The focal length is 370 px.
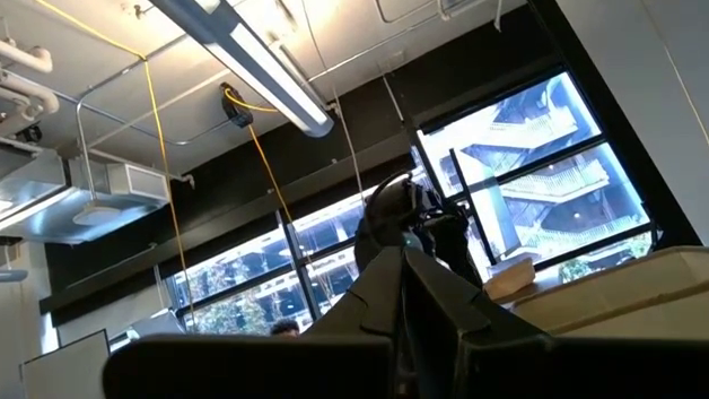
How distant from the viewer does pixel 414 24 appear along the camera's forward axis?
318.7cm

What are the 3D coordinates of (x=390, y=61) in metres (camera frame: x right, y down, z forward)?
(0.338, -1.308, 3.473)

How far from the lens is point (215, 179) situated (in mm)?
3836

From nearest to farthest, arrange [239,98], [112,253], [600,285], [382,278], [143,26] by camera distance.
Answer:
[382,278] < [600,285] < [143,26] < [239,98] < [112,253]

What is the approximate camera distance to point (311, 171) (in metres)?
3.59

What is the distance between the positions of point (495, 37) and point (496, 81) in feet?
1.46

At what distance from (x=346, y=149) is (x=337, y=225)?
74.2cm

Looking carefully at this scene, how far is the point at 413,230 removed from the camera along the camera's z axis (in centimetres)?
43.0

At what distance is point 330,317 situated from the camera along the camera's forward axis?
0.06 metres

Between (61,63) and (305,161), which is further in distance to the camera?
(305,161)

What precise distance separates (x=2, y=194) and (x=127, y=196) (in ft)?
2.79

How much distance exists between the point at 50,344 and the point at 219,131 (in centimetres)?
317.9

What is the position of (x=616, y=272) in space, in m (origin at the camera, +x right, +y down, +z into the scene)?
(0.462, 0.129, 0.632)

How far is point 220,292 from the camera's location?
3722mm

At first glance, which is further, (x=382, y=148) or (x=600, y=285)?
(x=382, y=148)

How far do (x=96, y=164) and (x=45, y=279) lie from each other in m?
1.97

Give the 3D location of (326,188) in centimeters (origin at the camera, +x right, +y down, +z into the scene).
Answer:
(-26.7, -10.9, 355.4)

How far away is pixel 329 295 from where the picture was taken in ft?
11.50

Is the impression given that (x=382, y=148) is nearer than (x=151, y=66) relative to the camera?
No

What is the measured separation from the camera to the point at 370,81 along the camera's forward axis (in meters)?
3.62

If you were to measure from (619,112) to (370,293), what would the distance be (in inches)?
32.06

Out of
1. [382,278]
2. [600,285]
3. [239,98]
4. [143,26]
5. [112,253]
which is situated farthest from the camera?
[112,253]

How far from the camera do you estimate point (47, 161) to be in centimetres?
304.5
